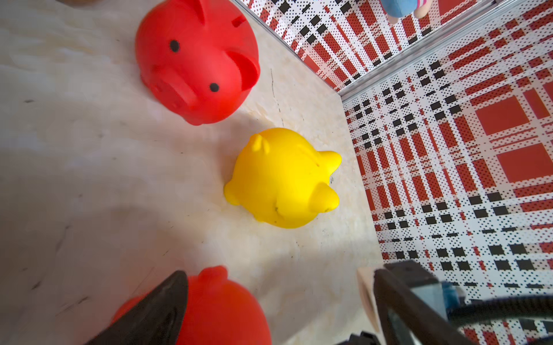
| depth at the yellow piggy bank (centimeters) | 19 |
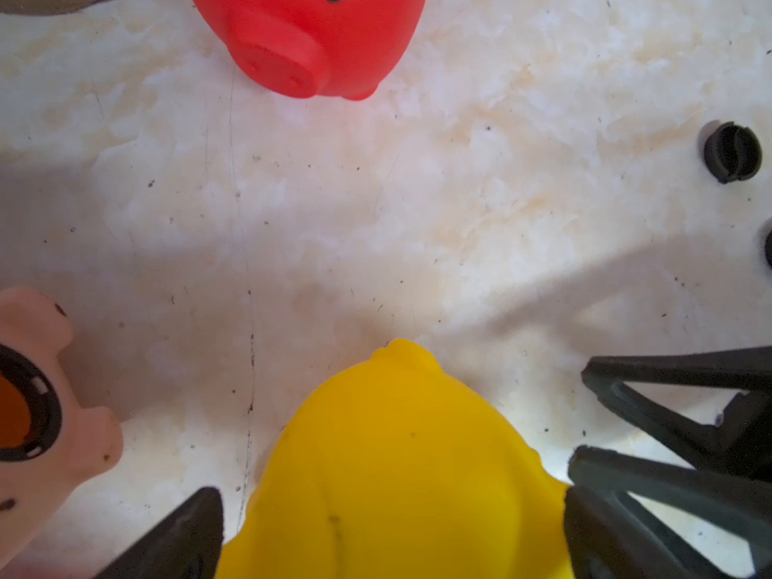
| depth at the red piggy bank (centimeters) | 13 |
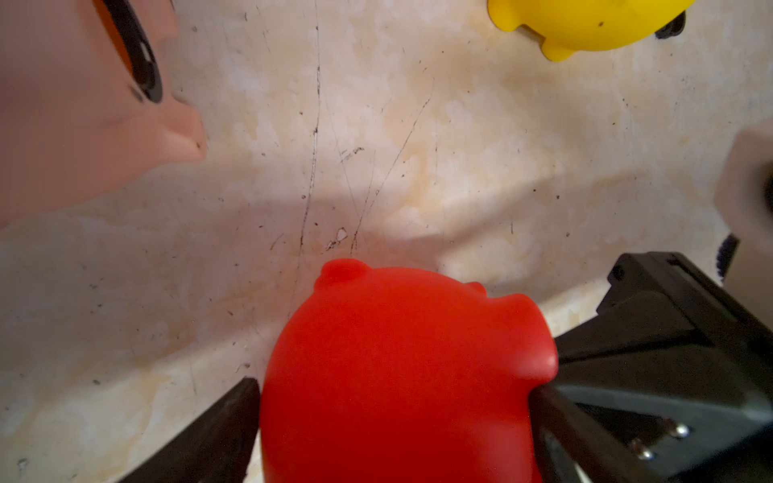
| depth at the yellow piggy bank (centimeters) | 16 |
